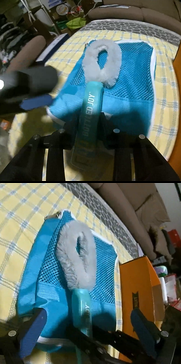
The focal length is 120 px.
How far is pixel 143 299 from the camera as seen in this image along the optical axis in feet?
0.82

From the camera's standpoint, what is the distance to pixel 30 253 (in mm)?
140

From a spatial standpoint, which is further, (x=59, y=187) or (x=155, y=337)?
(x=59, y=187)

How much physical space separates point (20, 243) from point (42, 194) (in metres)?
0.13

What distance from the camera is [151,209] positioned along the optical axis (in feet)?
4.22

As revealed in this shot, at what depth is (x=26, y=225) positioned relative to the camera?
14.3 cm

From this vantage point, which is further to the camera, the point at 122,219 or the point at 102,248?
the point at 122,219

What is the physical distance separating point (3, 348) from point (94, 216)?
0.36m

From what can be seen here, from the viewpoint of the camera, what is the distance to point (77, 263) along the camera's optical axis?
0.17 metres

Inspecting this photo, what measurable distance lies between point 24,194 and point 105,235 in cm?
24.4

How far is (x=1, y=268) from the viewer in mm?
105

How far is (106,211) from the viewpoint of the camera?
16.60 inches

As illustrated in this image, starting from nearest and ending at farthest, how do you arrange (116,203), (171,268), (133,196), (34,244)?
(34,244), (116,203), (133,196), (171,268)

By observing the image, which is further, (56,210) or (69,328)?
(56,210)

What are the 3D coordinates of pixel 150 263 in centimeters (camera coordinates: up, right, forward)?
(3.1, 18.7, 32.6)

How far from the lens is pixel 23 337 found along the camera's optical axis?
2.38 inches

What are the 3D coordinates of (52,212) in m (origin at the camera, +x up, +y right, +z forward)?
(0.115, -0.071, 0.191)

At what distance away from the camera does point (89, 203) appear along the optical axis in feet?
1.07

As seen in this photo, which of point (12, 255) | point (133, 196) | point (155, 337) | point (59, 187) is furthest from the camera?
point (133, 196)

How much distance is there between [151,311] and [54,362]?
21.3cm

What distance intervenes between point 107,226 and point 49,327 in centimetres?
35.9

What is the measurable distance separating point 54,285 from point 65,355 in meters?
0.10

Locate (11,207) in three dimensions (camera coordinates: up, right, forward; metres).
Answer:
(0.101, -0.118, 0.125)
